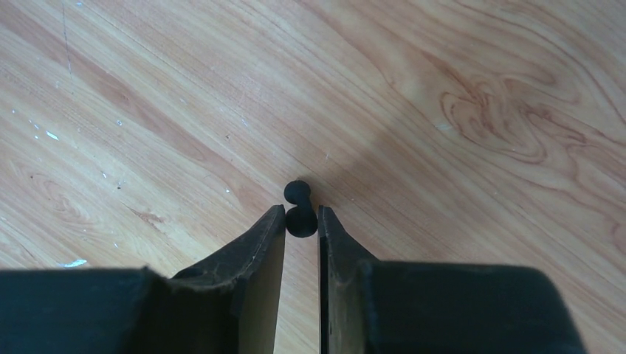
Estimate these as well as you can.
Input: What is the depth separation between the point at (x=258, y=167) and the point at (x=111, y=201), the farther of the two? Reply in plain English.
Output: 4.0 centimetres more distance.
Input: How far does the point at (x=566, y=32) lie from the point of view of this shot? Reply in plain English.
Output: Its depth is about 10.4 centimetres.
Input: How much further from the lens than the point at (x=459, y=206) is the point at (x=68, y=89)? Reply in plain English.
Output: 3.1 centimetres farther.
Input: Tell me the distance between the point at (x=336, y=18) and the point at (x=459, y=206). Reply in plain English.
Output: Around 9.3 centimetres.
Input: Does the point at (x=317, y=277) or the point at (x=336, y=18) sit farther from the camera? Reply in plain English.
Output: The point at (x=317, y=277), it's more distant.
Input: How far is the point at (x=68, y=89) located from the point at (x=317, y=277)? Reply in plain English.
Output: Looks like 17.0 centimetres.
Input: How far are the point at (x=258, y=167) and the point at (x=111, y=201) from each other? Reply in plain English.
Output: Around 10.8 centimetres.
